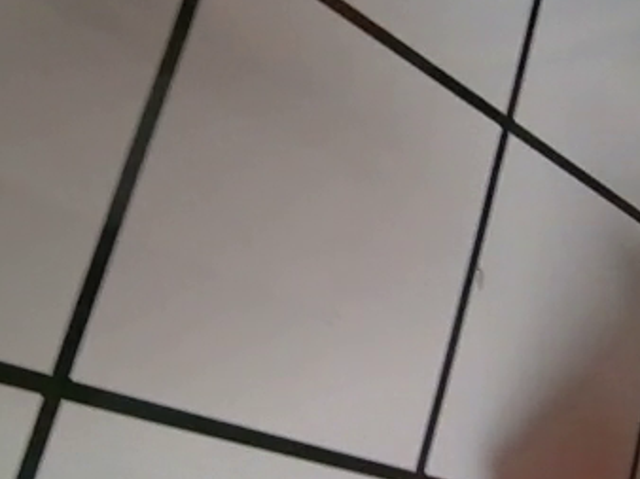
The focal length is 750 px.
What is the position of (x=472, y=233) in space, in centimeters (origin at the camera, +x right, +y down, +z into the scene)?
(4.1, -0.1, 20.5)

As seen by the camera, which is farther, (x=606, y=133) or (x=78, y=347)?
(x=606, y=133)

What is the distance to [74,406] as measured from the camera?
0.14m

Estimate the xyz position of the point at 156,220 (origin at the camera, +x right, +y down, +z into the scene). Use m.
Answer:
(-0.033, -0.004, 0.148)

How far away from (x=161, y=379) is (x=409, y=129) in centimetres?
8.8

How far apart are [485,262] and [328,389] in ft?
0.20

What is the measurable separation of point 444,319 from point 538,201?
50 mm

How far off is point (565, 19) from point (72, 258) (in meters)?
0.17

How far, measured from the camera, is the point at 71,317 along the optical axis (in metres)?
0.14

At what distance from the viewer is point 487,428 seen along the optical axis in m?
0.21

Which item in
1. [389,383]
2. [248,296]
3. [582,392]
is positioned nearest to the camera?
[248,296]

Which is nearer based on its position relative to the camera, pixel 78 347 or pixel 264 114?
pixel 78 347

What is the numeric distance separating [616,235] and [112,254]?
17.1 centimetres

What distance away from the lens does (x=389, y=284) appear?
186mm

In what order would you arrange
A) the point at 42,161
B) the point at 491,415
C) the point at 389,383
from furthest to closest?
the point at 491,415 > the point at 389,383 > the point at 42,161

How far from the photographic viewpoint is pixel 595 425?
241 millimetres

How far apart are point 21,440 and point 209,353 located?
0.04 m

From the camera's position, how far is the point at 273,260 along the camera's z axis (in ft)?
0.54

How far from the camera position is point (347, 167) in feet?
0.58

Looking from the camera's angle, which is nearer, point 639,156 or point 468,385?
point 468,385

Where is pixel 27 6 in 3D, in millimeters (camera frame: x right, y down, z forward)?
(-53, -42, 132)

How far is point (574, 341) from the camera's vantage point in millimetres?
234

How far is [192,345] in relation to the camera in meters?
0.15
